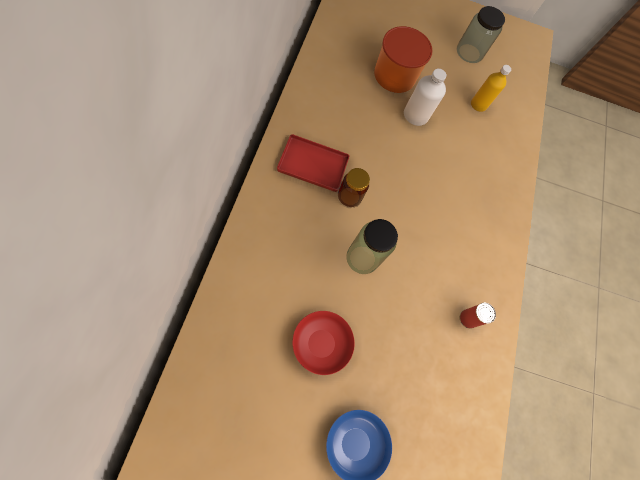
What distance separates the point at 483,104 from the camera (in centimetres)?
157.7

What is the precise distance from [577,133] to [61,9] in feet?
10.256

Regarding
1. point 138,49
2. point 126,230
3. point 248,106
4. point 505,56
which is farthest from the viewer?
point 505,56

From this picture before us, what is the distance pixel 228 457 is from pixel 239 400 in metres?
0.142

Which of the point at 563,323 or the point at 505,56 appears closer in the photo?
the point at 505,56

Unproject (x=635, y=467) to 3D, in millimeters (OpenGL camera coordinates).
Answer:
(1587, -1144, -2082)

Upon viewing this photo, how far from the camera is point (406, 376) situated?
1.234 meters

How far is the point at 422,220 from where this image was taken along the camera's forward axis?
1.420 metres

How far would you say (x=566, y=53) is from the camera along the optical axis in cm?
288.1

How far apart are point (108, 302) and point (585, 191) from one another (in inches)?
110.95

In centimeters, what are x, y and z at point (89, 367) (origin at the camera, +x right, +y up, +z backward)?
(-43.5, -24.0, -78.1)

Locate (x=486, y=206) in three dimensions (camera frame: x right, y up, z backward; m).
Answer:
(0.594, 0.119, -1.476)

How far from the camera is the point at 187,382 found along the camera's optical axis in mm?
1143

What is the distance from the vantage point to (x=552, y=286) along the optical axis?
7.751 ft

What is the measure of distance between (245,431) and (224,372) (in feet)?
0.546

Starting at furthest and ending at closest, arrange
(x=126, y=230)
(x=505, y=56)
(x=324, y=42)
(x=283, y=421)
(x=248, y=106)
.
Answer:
(x=505, y=56)
(x=324, y=42)
(x=248, y=106)
(x=283, y=421)
(x=126, y=230)

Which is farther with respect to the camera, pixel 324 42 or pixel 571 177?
pixel 571 177

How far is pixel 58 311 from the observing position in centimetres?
60.7

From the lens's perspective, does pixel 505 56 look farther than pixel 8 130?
Yes

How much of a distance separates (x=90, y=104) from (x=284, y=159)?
3.019 ft

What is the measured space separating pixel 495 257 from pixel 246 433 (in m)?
0.968

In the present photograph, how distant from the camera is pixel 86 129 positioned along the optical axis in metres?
0.528

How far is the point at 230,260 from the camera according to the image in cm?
127.7
